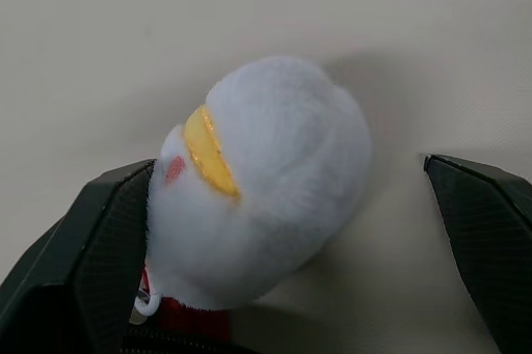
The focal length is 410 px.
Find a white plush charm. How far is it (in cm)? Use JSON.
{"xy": [260, 177], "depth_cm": 8.1}
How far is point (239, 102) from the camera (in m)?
0.082
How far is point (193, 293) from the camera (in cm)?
8.4
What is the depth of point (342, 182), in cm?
8.6
